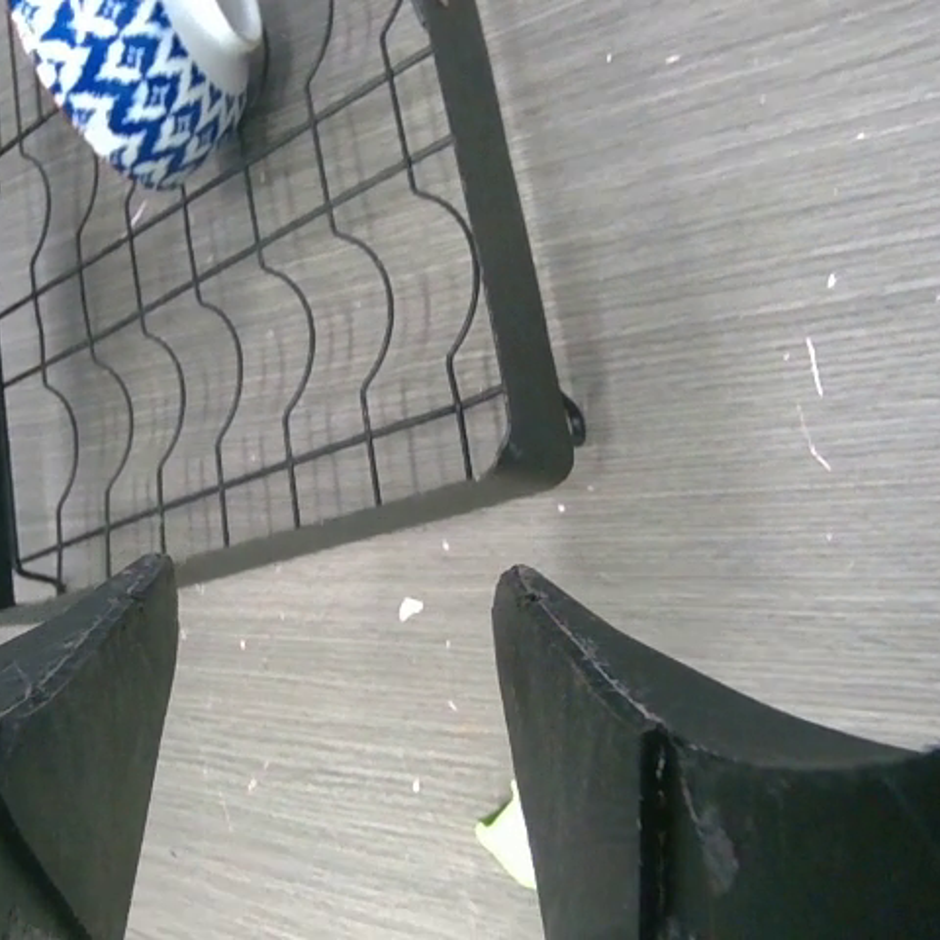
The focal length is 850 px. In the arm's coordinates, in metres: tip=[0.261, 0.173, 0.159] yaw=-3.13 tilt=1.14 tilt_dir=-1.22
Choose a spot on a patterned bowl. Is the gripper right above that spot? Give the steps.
Patterned bowl: at (143, 59)
Spot straight below the gripper: (612, 593)
Offset right in the image ≈ -0.121 m
Offset up in the image ≈ 0.182 m
Image right, in the arm's axes = (cos(yaw), sin(yaw)) = (cos(-3.13), sin(-3.13)) = (-1.000, -0.012)
Image up, in the arm's axes = (-sin(yaw), cos(yaw)) = (0.012, -1.000)
Move = offset right * image right + offset up * image up = -0.121 * (-1.000, -0.012) + 0.182 * (0.012, -1.000) = (0.123, -0.181) m
Target = tip + move = (0.261, 0.173) + (0.123, -0.181) = (0.384, -0.008) m
Length of the move = sqrt(0.123^2 + (-0.181)^2) = 0.219 m
Lined up (within 0.02 m)? 0.219 >= 0.02, so no
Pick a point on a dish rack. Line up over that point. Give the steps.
Dish rack: at (218, 382)
Spot straight below the gripper: (612, 593)
Offset right in the image ≈ -0.168 m
Offset up in the image ≈ 0.094 m
Image right, in the arm's axes = (cos(yaw), sin(yaw)) = (cos(-3.13), sin(-3.13)) = (-1.000, -0.012)
Image up, in the arm's axes = (-sin(yaw), cos(yaw)) = (0.012, -1.000)
Move = offset right * image right + offset up * image up = -0.168 * (-1.000, -0.012) + 0.094 * (0.012, -1.000) = (0.169, -0.092) m
Target = tip + move = (0.261, 0.173) + (0.169, -0.092) = (0.430, 0.081) m
Length of the move = sqrt(0.169^2 + (-0.092)^2) = 0.192 m
Lined up to begin with (within 0.02 m)? 0.192 >= 0.02, so no
